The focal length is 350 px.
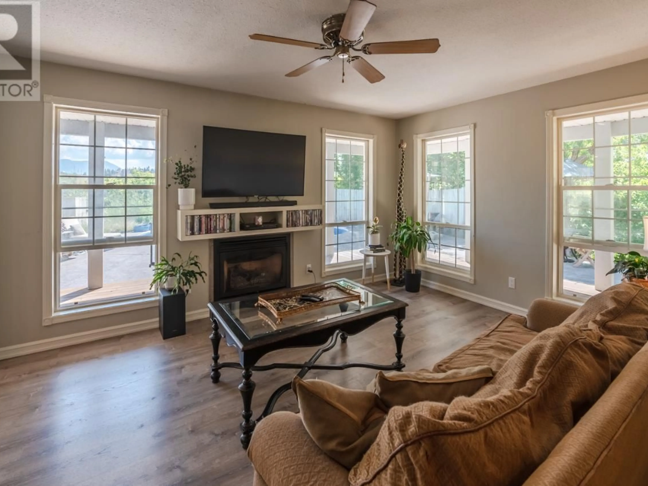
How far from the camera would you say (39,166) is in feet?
10.3

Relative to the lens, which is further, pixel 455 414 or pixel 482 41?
pixel 482 41

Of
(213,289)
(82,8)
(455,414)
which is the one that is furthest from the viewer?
(213,289)

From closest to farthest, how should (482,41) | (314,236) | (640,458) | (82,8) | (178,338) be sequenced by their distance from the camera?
1. (640,458)
2. (82,8)
3. (482,41)
4. (178,338)
5. (314,236)

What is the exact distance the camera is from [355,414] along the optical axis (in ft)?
3.31

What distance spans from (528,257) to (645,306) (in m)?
2.60

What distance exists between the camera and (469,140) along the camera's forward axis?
4.71m

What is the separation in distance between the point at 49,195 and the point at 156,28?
6.12 feet

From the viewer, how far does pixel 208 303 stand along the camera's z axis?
278 centimetres

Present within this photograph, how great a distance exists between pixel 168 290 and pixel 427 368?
261cm

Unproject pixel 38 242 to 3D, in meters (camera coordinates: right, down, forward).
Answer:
(-2.66, -0.01, 3.19)

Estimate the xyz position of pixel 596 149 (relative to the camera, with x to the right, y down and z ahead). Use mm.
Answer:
(2795, -957, 3580)

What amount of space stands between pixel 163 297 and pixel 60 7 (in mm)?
2417

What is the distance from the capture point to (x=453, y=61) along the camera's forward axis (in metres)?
3.21

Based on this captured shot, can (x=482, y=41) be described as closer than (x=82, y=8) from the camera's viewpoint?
No

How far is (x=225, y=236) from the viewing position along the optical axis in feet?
13.0

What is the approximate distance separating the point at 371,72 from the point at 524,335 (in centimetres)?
216

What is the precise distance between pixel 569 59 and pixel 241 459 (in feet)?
13.5

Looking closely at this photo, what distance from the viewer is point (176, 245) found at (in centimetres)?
387

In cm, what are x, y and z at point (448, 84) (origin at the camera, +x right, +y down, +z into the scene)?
(140, -177, 389)

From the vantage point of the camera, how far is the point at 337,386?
1.07 meters

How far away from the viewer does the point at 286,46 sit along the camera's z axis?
283 centimetres
